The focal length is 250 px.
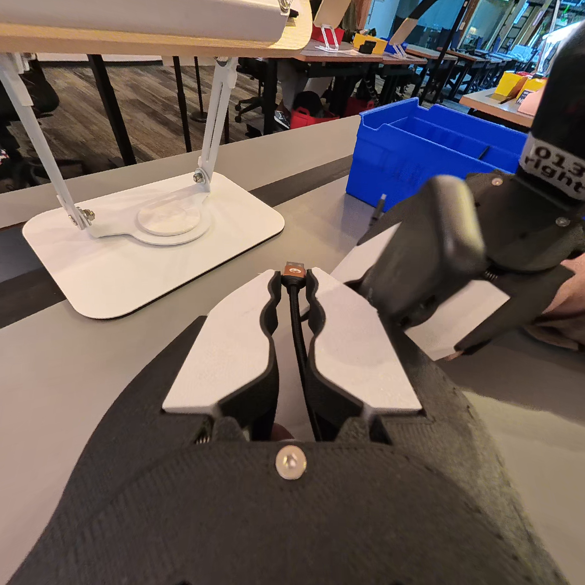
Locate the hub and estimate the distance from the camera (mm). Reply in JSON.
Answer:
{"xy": [443, 246], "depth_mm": 69}

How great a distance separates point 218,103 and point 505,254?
26.5 centimetres

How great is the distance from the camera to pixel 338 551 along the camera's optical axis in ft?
0.13

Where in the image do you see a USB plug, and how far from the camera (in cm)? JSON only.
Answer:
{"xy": [294, 272], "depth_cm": 14.3}

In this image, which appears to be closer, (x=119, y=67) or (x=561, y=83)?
(x=561, y=83)

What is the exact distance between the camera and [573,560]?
0.475 feet

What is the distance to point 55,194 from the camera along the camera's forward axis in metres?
0.28

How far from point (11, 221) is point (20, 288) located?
0.10 metres

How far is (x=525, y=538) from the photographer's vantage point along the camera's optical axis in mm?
43

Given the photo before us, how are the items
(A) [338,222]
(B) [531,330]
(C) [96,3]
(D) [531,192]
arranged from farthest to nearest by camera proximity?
(A) [338,222] → (B) [531,330] → (D) [531,192] → (C) [96,3]

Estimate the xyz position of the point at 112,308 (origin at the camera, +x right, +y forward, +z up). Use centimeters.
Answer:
(-14.4, 19.6, -1.3)

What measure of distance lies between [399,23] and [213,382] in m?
6.15

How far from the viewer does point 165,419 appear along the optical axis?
0.06 meters

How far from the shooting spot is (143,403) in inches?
2.50

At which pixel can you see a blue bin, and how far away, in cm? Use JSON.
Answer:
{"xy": [427, 148], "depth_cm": 27.6}

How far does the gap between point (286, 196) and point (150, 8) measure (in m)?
0.23

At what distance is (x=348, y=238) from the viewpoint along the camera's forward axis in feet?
1.02

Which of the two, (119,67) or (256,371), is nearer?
(256,371)

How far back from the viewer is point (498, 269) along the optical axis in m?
0.14

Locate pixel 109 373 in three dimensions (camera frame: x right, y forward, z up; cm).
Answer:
(-12.7, 16.9, -5.6)
